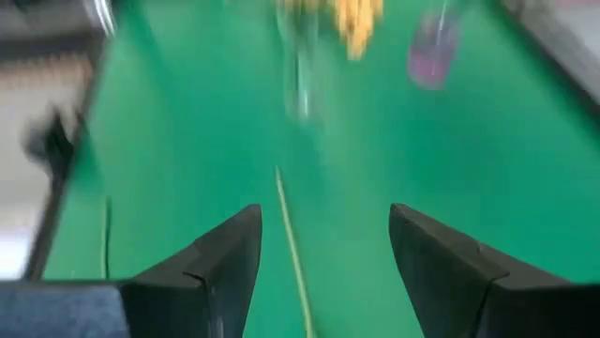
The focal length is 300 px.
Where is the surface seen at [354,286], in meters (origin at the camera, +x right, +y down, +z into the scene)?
(0.060, 0.129, 0.329)

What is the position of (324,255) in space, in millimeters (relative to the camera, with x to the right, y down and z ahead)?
(29, 101, 349)

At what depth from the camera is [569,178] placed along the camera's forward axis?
0.374 metres

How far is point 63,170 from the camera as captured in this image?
437 millimetres

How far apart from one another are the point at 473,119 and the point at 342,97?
0.633 feet

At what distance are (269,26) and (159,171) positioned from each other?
1.175 feet

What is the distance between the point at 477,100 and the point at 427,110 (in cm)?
7.9

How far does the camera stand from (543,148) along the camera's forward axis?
0.399 m

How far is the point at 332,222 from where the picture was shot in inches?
14.54

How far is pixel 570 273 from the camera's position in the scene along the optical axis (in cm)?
31.7

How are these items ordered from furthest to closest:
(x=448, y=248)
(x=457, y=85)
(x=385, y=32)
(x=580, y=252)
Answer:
(x=385, y=32), (x=457, y=85), (x=580, y=252), (x=448, y=248)

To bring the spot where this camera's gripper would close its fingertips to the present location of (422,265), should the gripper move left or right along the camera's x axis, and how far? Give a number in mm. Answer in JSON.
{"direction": "right", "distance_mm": 24}

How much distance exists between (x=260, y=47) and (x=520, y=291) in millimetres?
580

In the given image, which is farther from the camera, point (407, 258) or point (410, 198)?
point (410, 198)

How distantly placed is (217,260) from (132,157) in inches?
17.81

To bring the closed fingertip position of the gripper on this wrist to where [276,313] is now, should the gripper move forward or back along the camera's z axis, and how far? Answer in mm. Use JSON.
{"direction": "forward", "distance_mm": 213}

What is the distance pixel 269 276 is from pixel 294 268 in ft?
0.097

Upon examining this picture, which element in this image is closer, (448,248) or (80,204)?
(448,248)

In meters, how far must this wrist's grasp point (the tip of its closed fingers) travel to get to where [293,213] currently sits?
0.275

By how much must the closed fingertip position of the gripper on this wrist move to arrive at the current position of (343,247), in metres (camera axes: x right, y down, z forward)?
(0.040, 0.074, 0.244)

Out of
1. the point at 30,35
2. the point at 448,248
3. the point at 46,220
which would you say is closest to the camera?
the point at 448,248

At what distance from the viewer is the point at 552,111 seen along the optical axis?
1.414 ft

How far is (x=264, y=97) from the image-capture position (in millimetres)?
497

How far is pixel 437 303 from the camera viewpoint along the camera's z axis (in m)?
0.080

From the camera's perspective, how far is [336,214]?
37.5 cm

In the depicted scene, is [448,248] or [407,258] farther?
[407,258]

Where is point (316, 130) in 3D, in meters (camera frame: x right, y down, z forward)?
(0.024, -0.054, 0.448)
